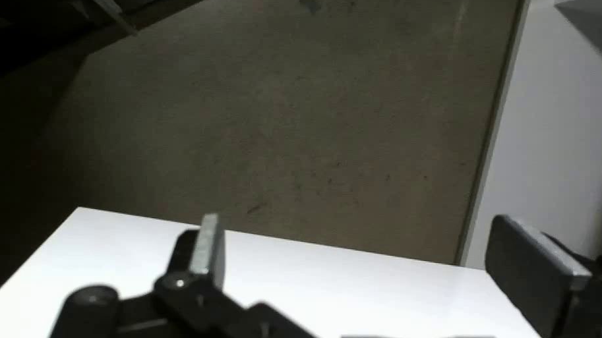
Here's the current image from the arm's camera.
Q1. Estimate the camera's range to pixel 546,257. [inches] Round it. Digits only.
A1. 5

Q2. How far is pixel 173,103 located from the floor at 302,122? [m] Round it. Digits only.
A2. 0.25

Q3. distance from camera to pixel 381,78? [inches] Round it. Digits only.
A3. 37

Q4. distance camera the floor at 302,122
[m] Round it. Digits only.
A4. 0.94

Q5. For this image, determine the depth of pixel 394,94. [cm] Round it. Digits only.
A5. 95

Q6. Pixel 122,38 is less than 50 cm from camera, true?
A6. no

